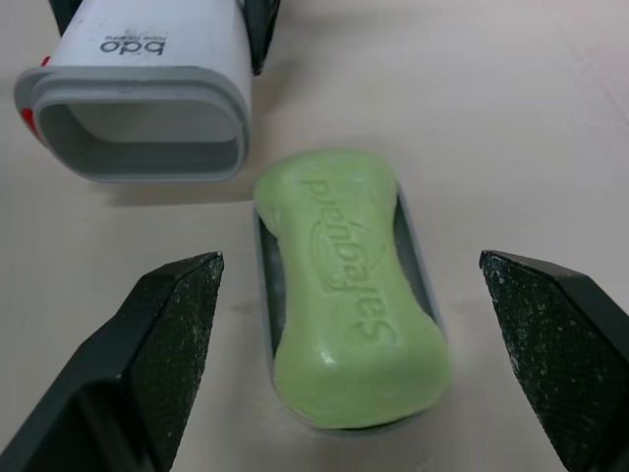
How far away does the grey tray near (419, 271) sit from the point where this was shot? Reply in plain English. 13.4 centimeters, roughly.
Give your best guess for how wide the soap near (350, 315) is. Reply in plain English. Something like 5.3 centimeters.
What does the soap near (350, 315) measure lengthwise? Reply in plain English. About 8.6 centimeters.
